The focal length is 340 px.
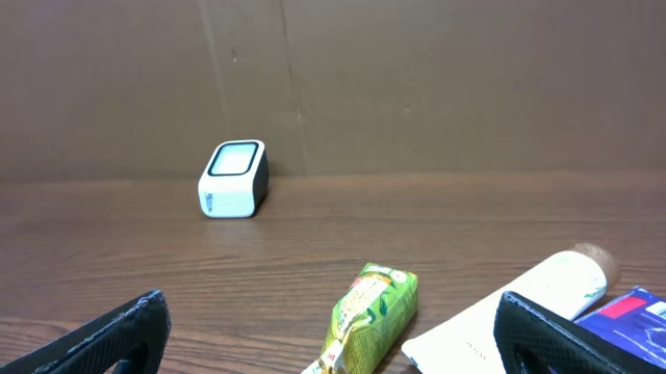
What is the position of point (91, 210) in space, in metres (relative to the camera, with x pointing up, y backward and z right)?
(-0.046, -0.612, -0.437)

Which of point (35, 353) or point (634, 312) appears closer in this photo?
point (35, 353)

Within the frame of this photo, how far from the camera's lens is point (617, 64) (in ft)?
1.617

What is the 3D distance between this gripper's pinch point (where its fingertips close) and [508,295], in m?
0.048

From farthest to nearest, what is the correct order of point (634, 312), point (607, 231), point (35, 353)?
point (607, 231)
point (634, 312)
point (35, 353)

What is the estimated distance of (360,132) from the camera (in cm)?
60.0

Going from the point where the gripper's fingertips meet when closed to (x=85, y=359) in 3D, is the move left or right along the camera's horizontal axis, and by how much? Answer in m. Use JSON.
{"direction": "left", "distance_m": 0.047}

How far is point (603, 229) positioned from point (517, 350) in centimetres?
43.9

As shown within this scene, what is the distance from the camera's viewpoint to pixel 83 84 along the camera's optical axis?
652 mm

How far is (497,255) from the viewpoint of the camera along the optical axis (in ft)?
1.275

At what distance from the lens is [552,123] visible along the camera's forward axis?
540mm

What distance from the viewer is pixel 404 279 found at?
0.995 ft

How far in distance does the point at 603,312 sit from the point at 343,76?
18.03 inches

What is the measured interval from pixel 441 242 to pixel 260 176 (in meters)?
0.297

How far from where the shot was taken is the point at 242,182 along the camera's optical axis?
509 millimetres

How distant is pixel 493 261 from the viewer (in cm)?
38.0

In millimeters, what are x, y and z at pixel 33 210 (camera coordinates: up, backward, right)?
(-48, -637, -565)

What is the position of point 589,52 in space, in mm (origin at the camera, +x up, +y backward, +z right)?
(196, -491, 382)

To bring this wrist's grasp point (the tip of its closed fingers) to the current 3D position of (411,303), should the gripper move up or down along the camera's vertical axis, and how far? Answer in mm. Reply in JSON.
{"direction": "down", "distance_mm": 71}

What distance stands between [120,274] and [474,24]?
604 millimetres

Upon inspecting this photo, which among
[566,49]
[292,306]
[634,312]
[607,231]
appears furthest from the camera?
[566,49]

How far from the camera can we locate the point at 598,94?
1.681 ft

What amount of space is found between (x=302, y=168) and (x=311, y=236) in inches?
8.45

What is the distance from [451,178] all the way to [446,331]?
365 millimetres

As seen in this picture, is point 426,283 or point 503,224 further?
point 503,224

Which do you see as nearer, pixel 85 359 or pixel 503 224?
pixel 85 359

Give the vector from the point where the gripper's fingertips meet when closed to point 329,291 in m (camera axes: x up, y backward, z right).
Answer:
(-0.080, -0.269, -0.001)
